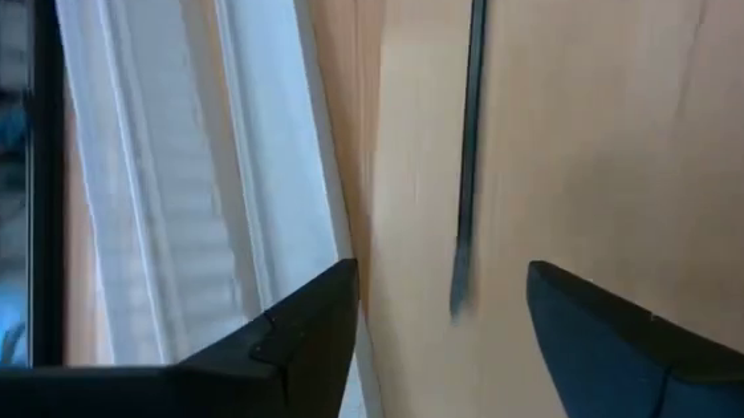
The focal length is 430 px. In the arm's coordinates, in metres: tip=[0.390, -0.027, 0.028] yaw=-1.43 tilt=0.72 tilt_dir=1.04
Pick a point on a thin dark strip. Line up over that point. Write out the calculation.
Thin dark strip: pixel (467, 134)
Spot straight below the gripper: (503, 268)
Gap right in the picture ~ -0.011 m
Gap up in the picture ~ 0.045 m
Picture right, in the arm's axes = (cos(yaw), sin(yaw)) = (cos(-1.43), sin(-1.43)) = (0.140, -0.990)
Picture up, in the arm's axes = (-sin(yaw), cos(yaw)) = (0.990, 0.140)
Move = gap right * picture right + gap up * picture up = -0.011 * (0.140, -0.990) + 0.045 * (0.990, 0.140) = (0.043, 0.017) m
Target = tip + move = (0.390, -0.027) + (0.043, 0.017) = (0.433, -0.010) m
Distance to move = sqrt(0.043**2 + 0.017**2) = 0.046 m
Lined up before moving (within 0.02 m)? 0.046 >= 0.02, so no
